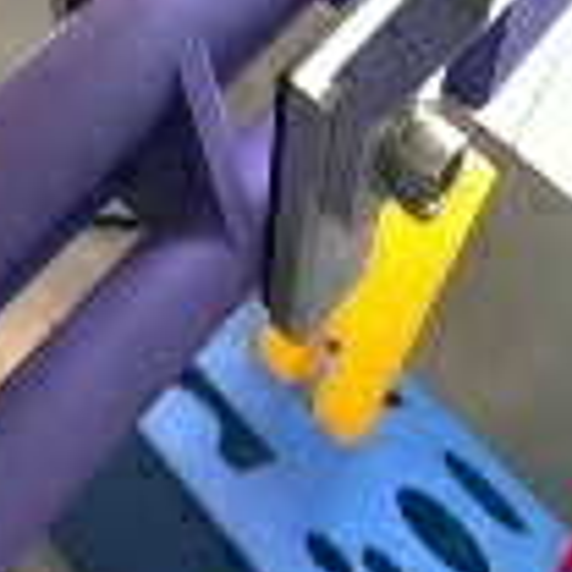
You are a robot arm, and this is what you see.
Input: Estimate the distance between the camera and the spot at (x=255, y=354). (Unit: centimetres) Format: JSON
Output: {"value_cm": 37.7}
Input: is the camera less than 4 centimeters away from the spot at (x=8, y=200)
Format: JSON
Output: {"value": false}
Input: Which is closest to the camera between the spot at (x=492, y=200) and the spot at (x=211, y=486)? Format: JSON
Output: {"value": "spot at (x=211, y=486)"}
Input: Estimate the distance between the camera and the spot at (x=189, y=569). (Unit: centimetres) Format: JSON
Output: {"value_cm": 27.0}
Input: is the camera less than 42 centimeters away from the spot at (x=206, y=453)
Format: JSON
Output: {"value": true}
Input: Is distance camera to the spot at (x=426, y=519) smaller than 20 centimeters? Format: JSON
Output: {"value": false}
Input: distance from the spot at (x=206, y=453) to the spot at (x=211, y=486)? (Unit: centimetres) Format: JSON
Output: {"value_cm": 1.4}
